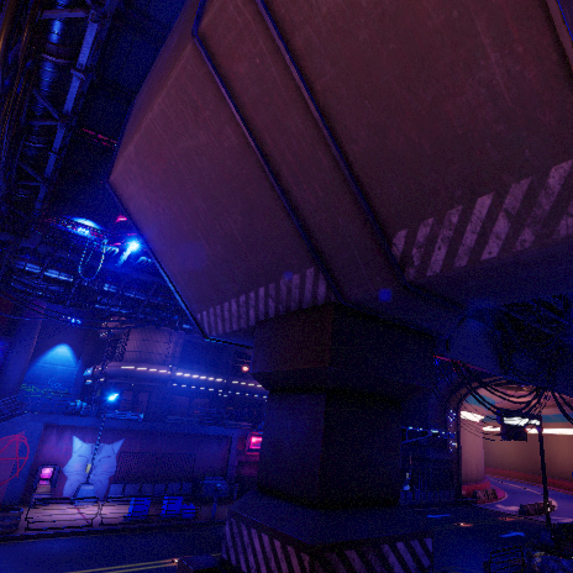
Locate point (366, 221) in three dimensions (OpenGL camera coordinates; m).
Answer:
(1.20, 0.96, -5.73)

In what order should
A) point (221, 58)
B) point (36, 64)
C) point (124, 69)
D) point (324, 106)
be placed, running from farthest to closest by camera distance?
point (124, 69) > point (36, 64) > point (221, 58) > point (324, 106)

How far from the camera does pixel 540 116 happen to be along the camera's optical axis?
3.64 m

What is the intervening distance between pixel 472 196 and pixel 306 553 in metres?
5.55

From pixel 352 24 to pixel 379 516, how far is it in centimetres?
767

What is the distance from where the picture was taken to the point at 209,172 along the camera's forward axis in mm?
7753

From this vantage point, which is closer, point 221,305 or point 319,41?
point 319,41

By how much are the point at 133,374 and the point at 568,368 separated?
31262 mm

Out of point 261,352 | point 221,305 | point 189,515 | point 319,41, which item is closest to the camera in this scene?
point 319,41

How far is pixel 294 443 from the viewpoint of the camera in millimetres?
7484

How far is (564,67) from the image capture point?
11.0ft

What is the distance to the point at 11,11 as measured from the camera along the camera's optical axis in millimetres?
7719

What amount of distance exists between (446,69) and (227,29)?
3.40 meters

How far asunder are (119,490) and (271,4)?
91.2ft

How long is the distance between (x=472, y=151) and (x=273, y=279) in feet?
15.2

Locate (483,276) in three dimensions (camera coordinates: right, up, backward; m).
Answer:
(2.68, 0.14, -5.09)

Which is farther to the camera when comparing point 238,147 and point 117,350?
point 117,350

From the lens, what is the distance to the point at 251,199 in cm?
728

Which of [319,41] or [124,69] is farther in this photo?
[124,69]

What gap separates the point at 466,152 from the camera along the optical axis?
14.1 feet

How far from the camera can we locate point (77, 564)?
1553cm

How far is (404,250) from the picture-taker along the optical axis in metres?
5.49

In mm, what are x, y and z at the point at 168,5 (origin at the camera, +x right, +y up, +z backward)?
(-4151, 10120, -14728)
